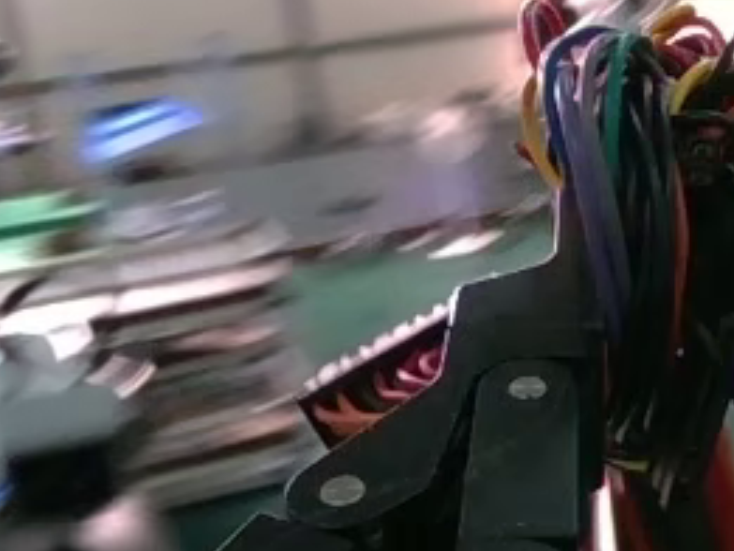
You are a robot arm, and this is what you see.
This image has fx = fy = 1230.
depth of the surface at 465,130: 7.04 m
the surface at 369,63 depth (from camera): 9.42 m
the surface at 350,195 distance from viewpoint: 6.95 m
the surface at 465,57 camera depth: 9.49 m
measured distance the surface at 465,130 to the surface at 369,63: 2.56 m
